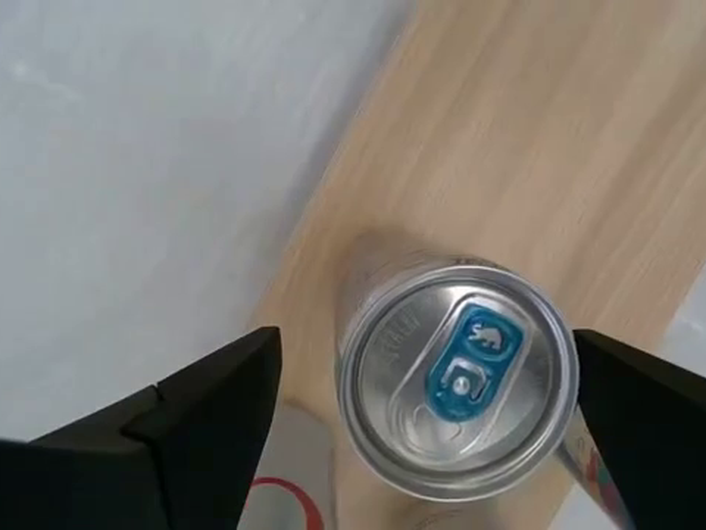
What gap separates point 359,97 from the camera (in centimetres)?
25.9

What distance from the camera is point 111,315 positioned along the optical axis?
0.265 m

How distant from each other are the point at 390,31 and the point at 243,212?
0.127 meters

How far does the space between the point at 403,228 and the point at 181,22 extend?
6.23 inches

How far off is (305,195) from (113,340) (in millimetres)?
132

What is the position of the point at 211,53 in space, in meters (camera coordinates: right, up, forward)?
(-0.074, 0.111, 0.253)

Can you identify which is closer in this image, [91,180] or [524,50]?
[524,50]

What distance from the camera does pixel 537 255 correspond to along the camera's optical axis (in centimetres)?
23.1

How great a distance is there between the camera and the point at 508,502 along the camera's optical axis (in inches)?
9.88

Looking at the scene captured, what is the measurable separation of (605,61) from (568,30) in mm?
23

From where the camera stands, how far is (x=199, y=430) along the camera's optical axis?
0.071 metres

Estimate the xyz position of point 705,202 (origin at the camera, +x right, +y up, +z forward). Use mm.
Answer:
(181, 32, 233)

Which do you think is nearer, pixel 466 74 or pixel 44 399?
pixel 466 74

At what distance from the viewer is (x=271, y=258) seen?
0.873 feet

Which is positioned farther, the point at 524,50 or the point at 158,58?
the point at 158,58

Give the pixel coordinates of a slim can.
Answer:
(459,374)

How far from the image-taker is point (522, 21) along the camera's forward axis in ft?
0.700

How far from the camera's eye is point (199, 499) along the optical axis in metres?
0.072
